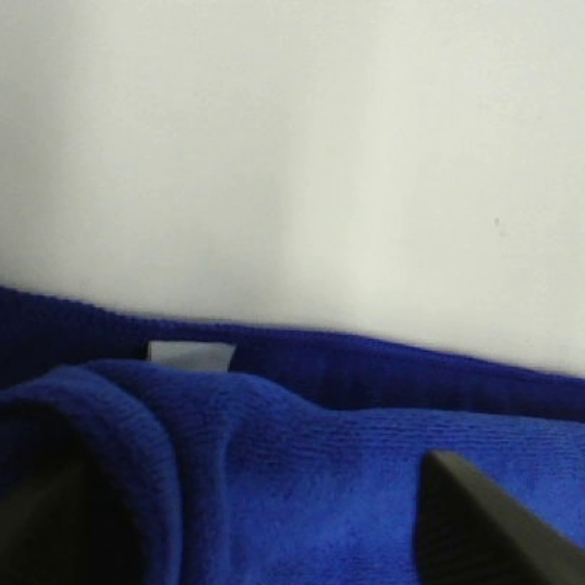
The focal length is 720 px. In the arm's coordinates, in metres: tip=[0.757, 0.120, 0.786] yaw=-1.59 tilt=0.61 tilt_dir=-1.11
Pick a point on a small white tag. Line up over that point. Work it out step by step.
Small white tag: pixel (189, 352)
Where the gripper would land: (206, 480)
Gap right in the picture ≈ 0.019 m, ignoring height (the point only appears left of the landing spot because of the viewpoint)
Gap up in the picture ≈ 0.017 m
Picture right, in the arm's axes = (cos(yaw), sin(yaw)) = (cos(-1.59), sin(-1.59)) = (-0.019, -1.000)
Picture up, in the arm's axes = (-sin(yaw), cos(yaw)) = (1.000, -0.019)
Move = gap right × picture right + gap up × picture up = 0.019 × (-0.019, -1.000) + 0.017 × (1.000, -0.019) = (0.017, -0.019) m
Goal = tip + move = (0.757, 0.120) + (0.017, -0.019) = (0.774, 0.101) m
Distance to move = √(0.017² + (-0.019)²) = 0.025 m
Lined up already (within 0.02 m)? 0.025 ≥ 0.02, so no
